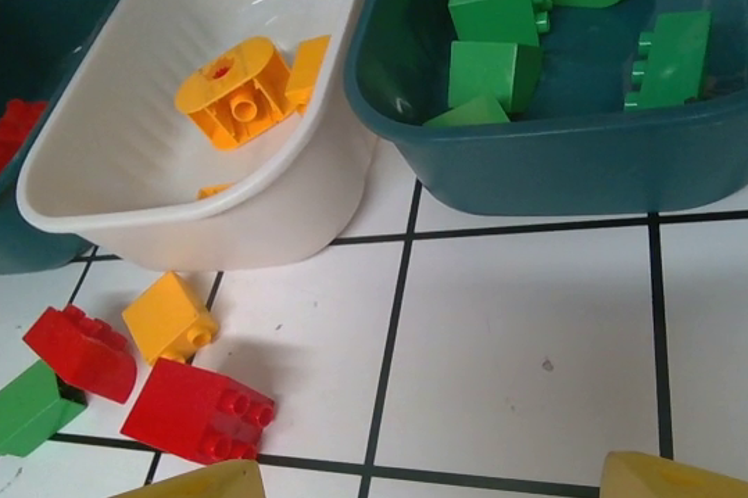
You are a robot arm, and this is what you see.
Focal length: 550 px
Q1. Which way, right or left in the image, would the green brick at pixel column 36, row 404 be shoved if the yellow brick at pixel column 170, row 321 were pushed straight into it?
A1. left

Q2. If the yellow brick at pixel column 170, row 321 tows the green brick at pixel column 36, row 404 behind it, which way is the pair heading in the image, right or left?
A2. right

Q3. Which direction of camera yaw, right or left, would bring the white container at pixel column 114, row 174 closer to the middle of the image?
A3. left

